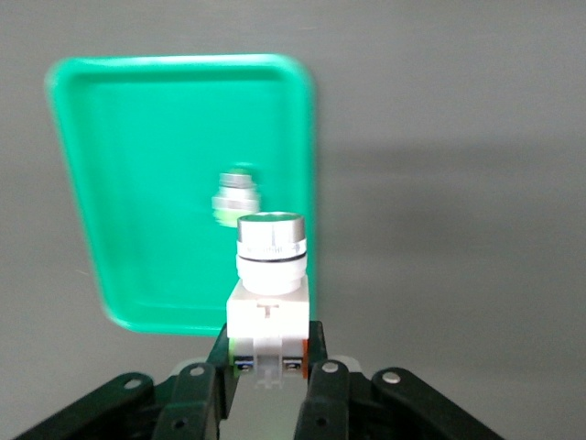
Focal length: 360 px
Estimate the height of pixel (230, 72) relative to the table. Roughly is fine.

It's 2cm up.

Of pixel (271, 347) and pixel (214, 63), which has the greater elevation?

Pixel (271, 347) is higher.

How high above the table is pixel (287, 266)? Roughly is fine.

Its height is 27cm.

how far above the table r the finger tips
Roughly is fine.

The drop is 26cm.

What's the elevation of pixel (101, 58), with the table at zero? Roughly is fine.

It's 2cm up.

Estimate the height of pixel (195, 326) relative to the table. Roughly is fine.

Its height is 2cm.

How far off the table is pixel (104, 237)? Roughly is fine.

It's 3cm up.

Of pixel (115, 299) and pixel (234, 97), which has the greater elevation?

It's pixel (115, 299).

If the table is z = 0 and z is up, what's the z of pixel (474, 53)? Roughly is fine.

It's 0cm up.

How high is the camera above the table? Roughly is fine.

It's 39cm up.

